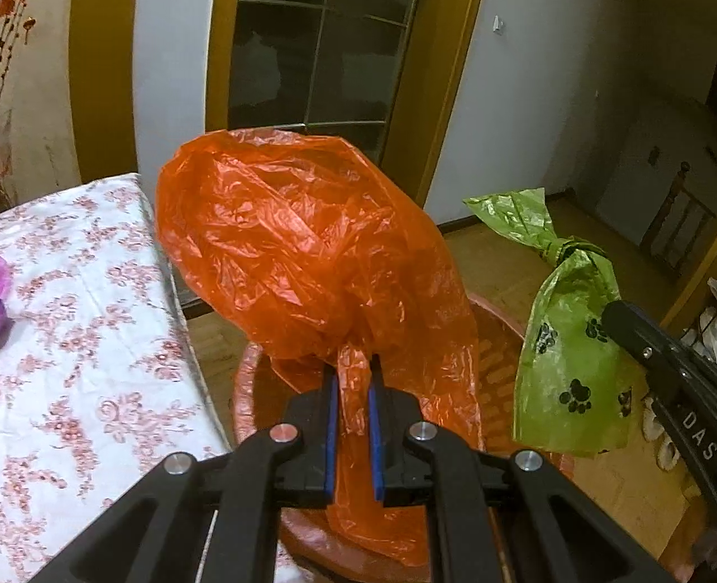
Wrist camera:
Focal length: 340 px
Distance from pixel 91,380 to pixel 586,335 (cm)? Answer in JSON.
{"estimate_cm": 30.3}
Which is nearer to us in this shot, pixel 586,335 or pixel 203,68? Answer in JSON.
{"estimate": "pixel 586,335"}
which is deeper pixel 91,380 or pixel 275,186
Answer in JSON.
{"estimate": "pixel 91,380"}
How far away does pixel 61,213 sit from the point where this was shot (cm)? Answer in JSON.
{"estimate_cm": 31.0}
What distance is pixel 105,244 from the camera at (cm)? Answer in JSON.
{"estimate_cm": 28.7}
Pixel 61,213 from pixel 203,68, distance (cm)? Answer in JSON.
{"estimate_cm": 58.0}
